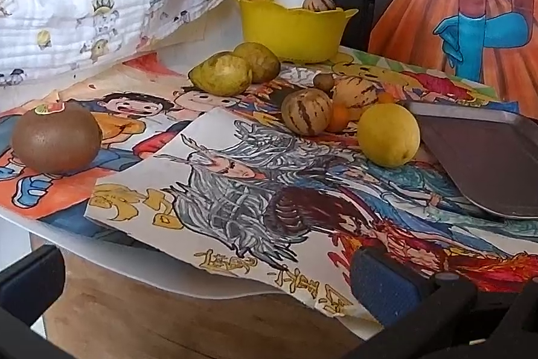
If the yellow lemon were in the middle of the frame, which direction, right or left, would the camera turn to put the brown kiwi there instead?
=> left
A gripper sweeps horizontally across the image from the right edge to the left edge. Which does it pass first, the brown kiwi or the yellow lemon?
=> the yellow lemon
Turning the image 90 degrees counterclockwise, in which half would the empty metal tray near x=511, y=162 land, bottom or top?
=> top
